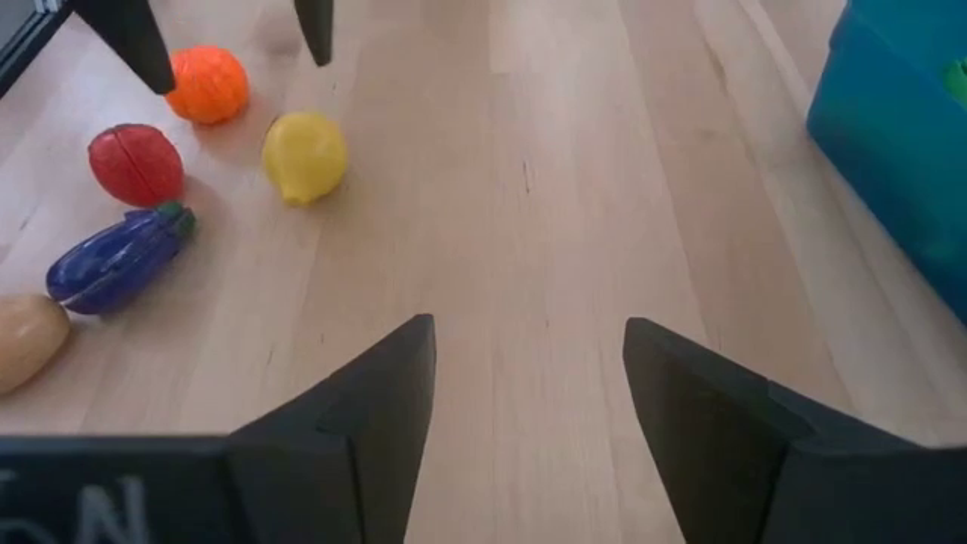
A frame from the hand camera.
### Which way should I push the yellow lemon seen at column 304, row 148 to get it closer to the potato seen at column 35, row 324: right or left, from the camera's view?
left

### From which side of the photo should a sideways-moving cover start so that the blue tupperware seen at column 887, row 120 stays visible longer than the potato, left or right?
left

### If the image were wrongly displayed as its mirror image, which way would one look from the blue tupperware to find the yellow lemon, right or left?
right

### A horizontal line sweeps up the photo from the bottom edge. Which of the yellow lemon or the potato does it touch first?
the potato

